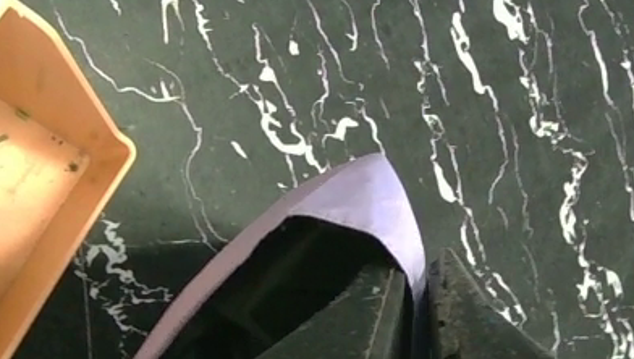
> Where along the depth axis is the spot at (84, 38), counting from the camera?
Estimated at 29.2 cm.
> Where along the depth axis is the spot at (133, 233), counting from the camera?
Estimated at 29.9 cm.
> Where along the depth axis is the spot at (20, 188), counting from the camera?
Estimated at 27.4 cm.
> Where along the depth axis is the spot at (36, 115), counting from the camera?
Estimated at 27.2 cm.
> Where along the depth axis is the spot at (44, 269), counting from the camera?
Estimated at 25.2 cm.
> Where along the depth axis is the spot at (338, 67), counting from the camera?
Estimated at 36.4 cm.
